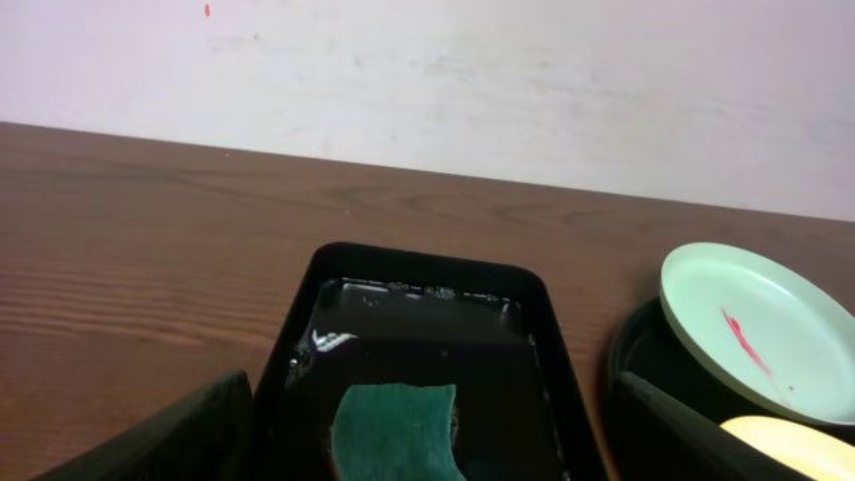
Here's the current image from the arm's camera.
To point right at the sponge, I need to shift two centimetres left and fourteen centimetres down.
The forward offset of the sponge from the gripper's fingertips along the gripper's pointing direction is eleven centimetres.
